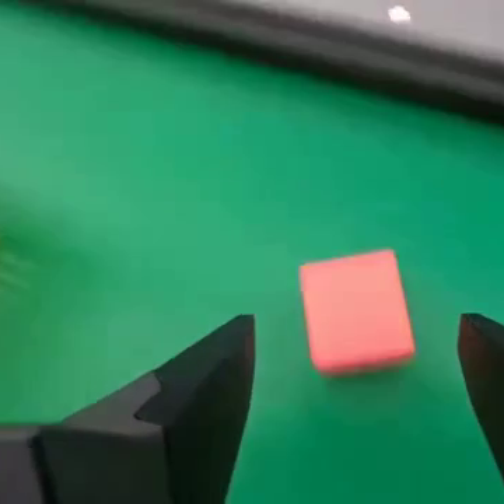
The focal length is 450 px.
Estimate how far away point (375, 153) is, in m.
0.18
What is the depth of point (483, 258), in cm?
16.4
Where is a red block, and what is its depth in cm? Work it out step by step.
Location: (354, 311)
Edge pixels: (346, 257), (366, 372)
Span in the image = √((366 - 346)² + (372 - 257)²) = 117 px
Actual span ≈ 3.5 cm
Distance = focal length × actual span / span in the image = 450 × 3.5 / 117 = 13.5 cm
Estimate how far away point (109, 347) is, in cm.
17.0
